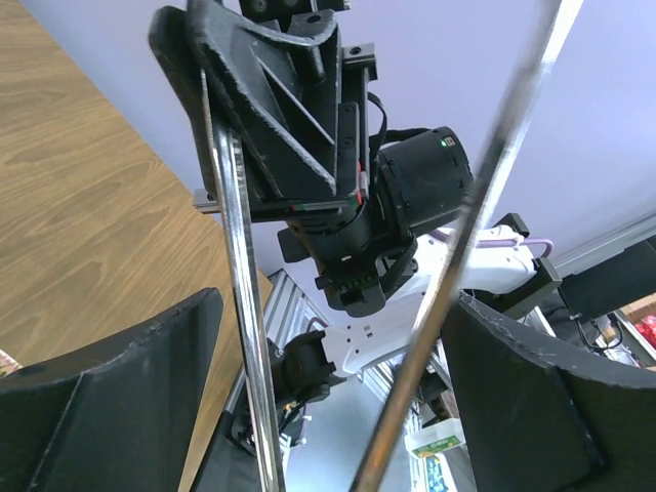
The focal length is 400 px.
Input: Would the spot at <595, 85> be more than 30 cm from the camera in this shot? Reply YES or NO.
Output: YES
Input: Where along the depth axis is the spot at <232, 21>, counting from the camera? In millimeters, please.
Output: 111 mm
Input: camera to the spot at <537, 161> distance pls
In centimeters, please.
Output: 74.7 cm
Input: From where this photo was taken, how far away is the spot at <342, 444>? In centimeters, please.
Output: 73.2 cm
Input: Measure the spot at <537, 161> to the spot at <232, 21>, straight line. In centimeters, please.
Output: 76.6 cm
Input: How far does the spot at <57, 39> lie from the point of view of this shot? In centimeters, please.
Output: 67.5 cm
